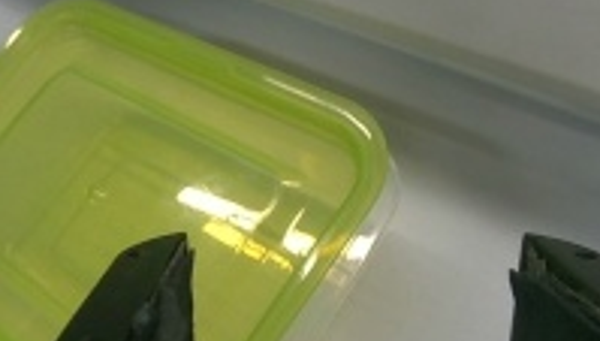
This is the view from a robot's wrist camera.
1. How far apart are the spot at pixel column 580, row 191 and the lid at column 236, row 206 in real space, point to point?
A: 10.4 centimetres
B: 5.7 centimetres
A: 10.4 centimetres
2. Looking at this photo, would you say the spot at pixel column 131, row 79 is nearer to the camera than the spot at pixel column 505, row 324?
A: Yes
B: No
B: No
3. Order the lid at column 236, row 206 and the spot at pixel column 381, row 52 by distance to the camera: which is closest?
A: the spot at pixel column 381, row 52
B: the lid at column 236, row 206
B: the lid at column 236, row 206
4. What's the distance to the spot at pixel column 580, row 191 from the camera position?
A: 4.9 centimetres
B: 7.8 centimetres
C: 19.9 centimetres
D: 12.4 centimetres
C: 19.9 centimetres
